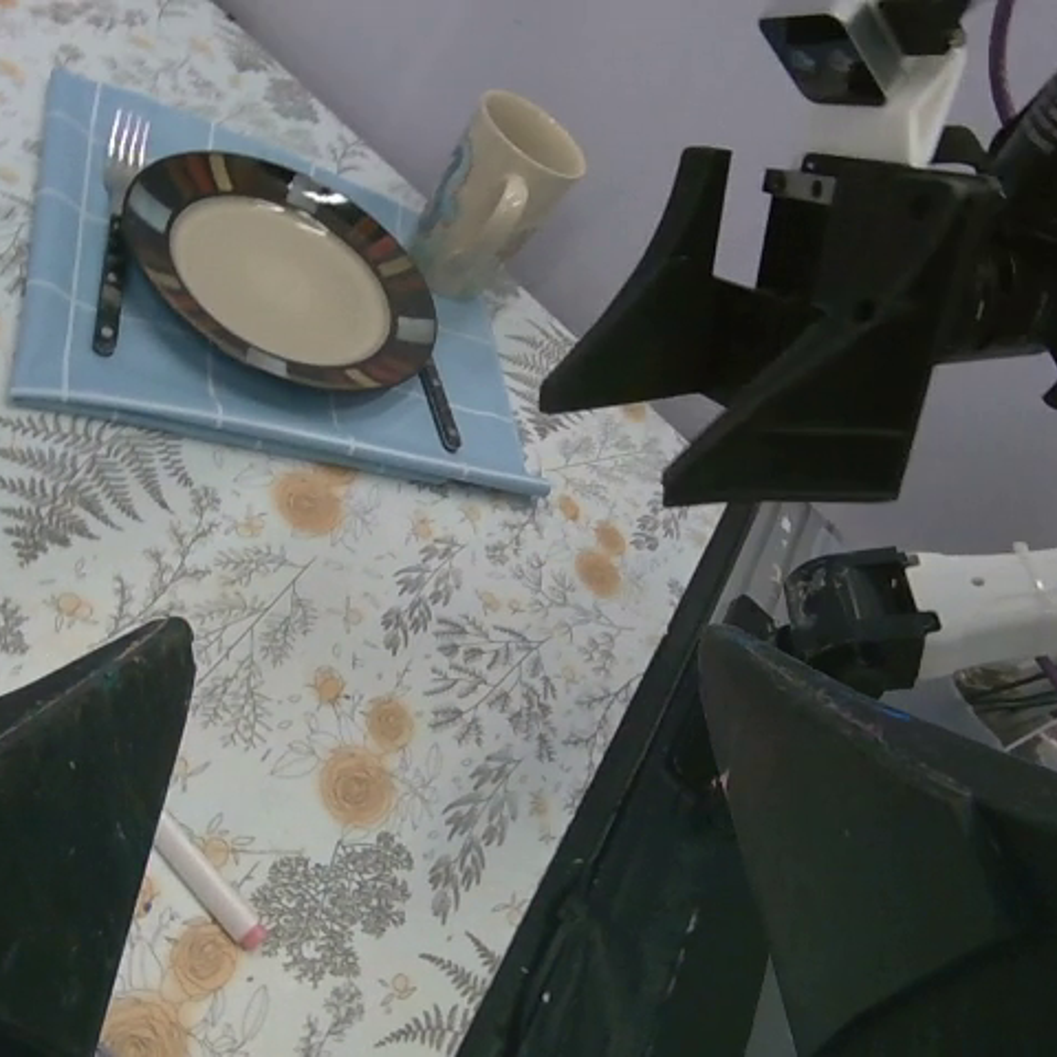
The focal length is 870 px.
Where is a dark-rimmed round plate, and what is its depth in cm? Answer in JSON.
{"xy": [271, 263], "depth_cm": 60.0}
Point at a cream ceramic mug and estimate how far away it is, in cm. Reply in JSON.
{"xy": [516, 164], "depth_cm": 60.6}
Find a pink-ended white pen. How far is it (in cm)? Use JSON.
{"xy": [221, 901], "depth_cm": 36.0}
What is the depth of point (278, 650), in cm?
44.8
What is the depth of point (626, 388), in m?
0.36
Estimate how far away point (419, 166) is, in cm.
82.3
